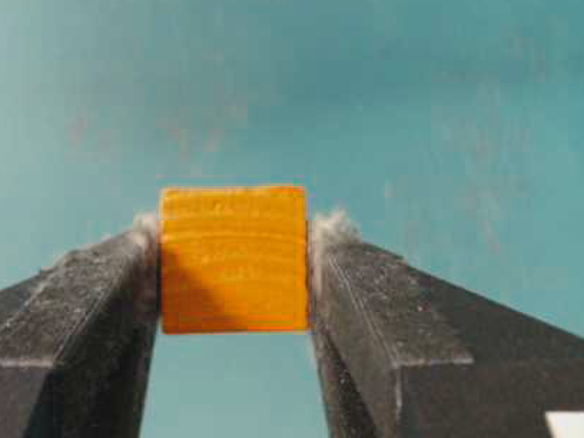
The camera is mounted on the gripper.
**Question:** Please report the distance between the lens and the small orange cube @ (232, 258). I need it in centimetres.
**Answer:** Maybe 13.8 cm.

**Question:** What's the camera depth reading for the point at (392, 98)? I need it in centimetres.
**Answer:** 30.3 cm or so.

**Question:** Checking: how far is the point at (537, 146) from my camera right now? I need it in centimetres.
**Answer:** That's 30.5 cm.

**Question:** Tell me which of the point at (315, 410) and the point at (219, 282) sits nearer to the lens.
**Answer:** The closer one is the point at (219, 282).

